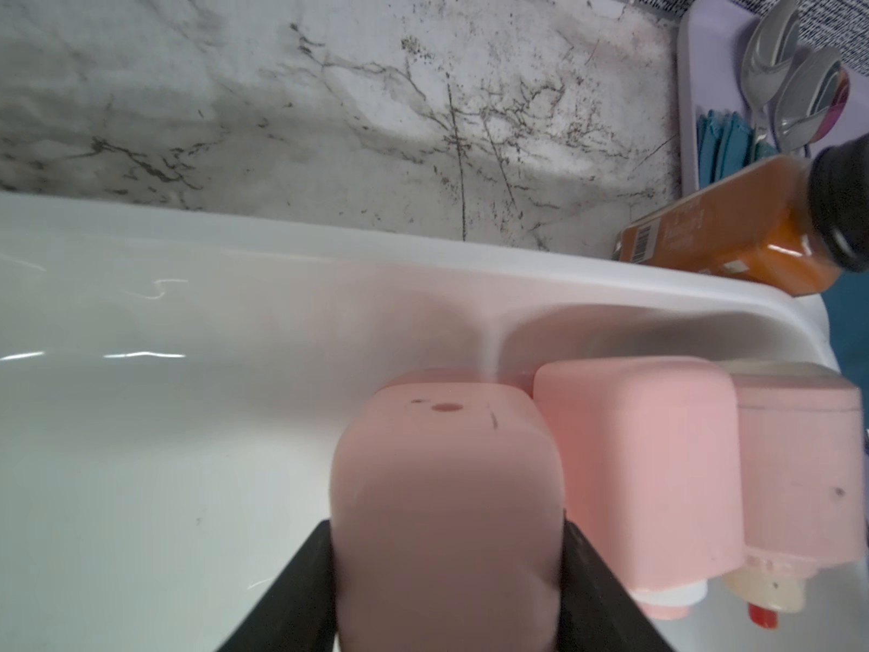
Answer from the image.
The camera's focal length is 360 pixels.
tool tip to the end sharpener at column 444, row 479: 3 cm.
